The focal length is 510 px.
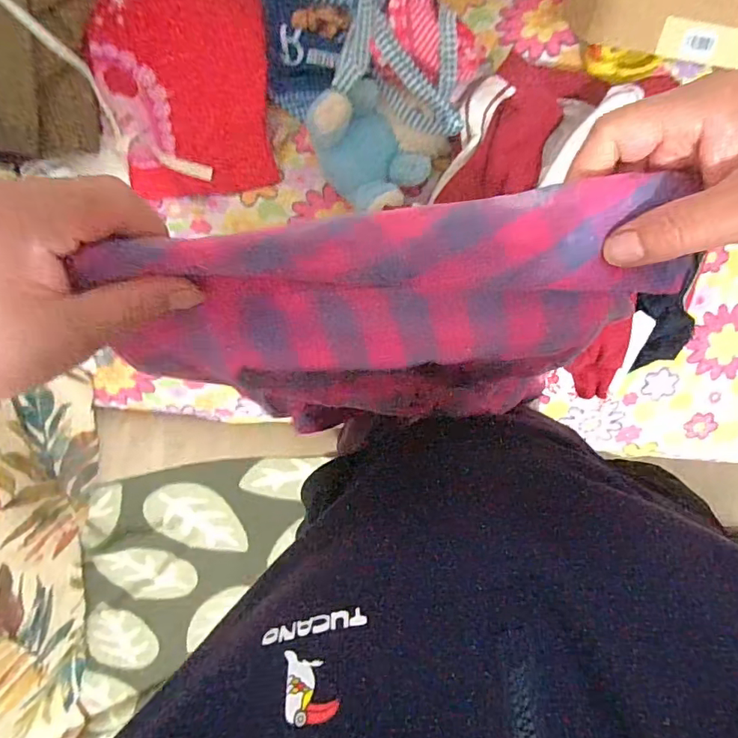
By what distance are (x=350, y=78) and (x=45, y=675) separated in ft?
3.610

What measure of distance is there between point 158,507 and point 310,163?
678 mm

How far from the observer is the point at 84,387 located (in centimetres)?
95.0

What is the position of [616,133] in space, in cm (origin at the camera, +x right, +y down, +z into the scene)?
(9.8, -9.2, 19.5)

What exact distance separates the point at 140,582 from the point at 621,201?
1051 mm

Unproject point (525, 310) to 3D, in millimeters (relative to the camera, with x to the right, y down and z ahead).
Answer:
(71, -26, 223)

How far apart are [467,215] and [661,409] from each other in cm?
85.6

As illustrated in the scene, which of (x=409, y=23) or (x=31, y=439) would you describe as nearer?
(x=409, y=23)

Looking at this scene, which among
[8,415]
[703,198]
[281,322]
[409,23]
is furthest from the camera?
[8,415]

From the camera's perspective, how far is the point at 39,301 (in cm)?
19.7

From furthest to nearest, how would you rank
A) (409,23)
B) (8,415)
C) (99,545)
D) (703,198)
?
(99,545) → (8,415) → (409,23) → (703,198)

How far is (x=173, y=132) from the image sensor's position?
89.5 cm

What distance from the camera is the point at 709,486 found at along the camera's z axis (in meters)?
1.279

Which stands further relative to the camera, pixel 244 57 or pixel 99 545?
pixel 99 545

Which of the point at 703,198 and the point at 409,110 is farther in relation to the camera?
the point at 409,110

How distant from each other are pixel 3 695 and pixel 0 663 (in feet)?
0.194

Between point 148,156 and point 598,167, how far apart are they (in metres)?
0.853

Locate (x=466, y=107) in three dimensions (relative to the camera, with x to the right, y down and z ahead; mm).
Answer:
(161, -416, 822)

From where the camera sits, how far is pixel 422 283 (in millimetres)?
214

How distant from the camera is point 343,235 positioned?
0.680ft

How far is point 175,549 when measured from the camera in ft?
3.209

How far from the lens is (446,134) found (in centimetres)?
81.8

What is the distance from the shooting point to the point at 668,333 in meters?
0.808
